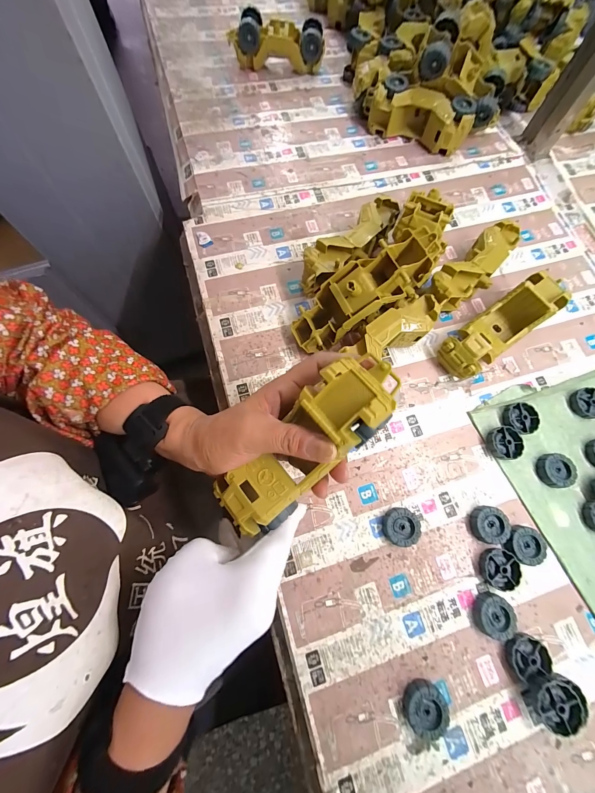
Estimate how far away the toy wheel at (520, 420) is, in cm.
36.1
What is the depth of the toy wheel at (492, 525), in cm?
32.3
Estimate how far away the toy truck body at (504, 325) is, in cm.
36.6
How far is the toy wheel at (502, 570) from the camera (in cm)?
31.0
